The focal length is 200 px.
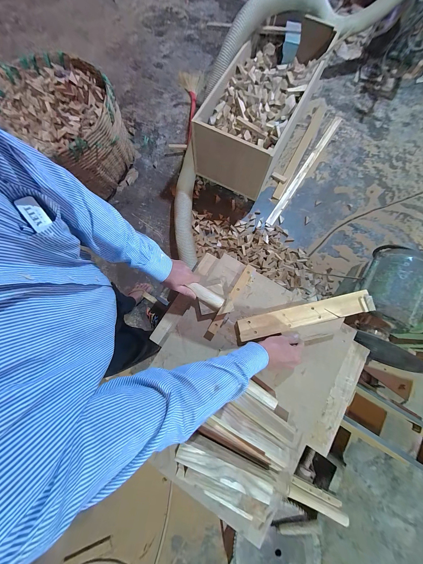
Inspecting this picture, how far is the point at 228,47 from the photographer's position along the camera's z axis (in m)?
1.67

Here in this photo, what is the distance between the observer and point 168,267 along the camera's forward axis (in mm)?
565

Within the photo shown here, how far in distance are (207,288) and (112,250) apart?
0.28 metres

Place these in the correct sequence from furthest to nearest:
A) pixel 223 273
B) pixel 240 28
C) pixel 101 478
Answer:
pixel 240 28 → pixel 223 273 → pixel 101 478

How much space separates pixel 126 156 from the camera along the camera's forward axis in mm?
1513

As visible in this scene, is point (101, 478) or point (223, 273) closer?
point (101, 478)

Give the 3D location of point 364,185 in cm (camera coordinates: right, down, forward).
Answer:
(140.8, -89.0, 180.4)

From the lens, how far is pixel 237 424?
0.50 metres

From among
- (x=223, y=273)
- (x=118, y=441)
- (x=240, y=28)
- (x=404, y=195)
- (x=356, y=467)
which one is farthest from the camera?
(x=404, y=195)

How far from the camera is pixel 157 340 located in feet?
1.99

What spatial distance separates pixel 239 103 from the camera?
1.35 meters

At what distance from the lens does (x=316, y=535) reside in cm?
81.0

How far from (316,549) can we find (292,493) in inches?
8.61

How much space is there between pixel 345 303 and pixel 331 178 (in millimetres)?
1709

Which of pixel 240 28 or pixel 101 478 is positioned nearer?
pixel 101 478

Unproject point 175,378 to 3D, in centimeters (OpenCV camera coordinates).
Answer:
(-7.0, 18.7, 37.9)

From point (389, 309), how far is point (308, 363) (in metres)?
0.34

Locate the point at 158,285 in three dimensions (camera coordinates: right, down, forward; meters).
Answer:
(-0.398, 0.027, 1.477)

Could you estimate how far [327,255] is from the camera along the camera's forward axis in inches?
63.54

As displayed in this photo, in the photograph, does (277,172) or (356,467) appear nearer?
(356,467)

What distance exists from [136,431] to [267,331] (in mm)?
418

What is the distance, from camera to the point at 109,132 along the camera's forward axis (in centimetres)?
121.4

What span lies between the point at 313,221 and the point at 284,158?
688mm
